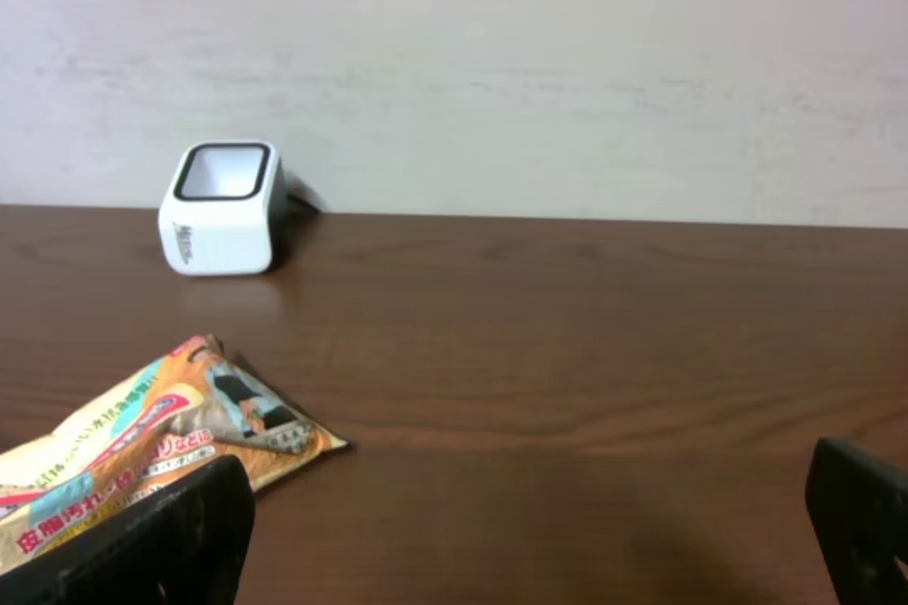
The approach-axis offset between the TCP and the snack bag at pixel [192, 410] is 158 mm.
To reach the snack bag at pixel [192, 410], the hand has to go left.
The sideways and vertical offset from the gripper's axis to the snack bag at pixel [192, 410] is 170 mm to the left and 97 mm down.
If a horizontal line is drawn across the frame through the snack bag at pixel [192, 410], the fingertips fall below it.
